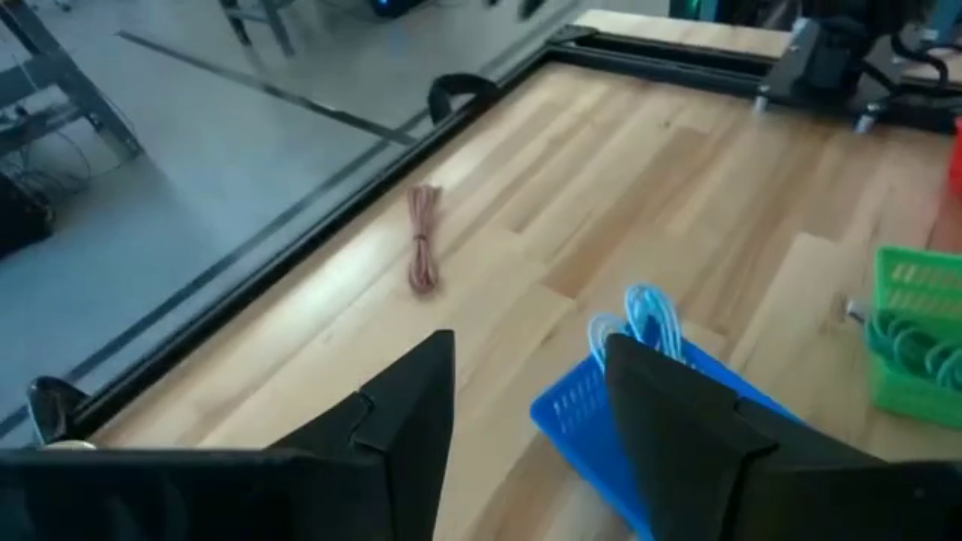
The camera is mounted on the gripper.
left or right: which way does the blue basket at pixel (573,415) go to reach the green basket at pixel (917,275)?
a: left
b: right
b
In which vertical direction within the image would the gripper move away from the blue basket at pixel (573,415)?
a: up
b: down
a
